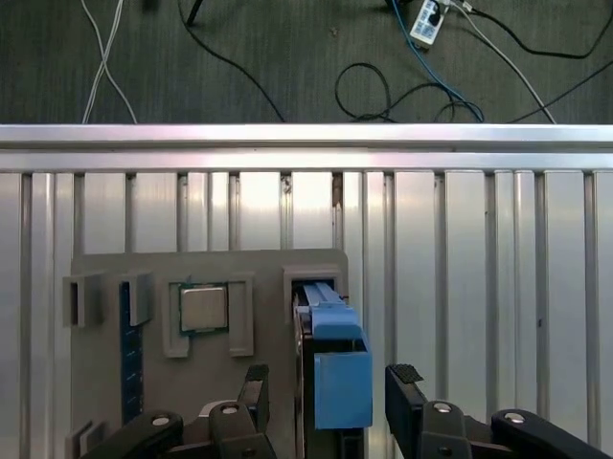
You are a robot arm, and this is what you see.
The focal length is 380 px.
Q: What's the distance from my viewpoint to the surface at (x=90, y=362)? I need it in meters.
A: 0.282 m
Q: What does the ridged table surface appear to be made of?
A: Silvery metal, probably aluminium
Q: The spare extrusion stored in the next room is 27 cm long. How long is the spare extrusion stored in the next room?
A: 27 cm
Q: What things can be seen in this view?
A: Gripper fingers, grey fixture, square chip-like part, dark strip, blue part, ridged table, cables, power strip
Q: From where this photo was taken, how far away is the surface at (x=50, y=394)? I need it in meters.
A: 0.288 m
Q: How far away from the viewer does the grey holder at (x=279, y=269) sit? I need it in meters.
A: 0.283 m
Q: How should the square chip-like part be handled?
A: Hold it gently by its edges
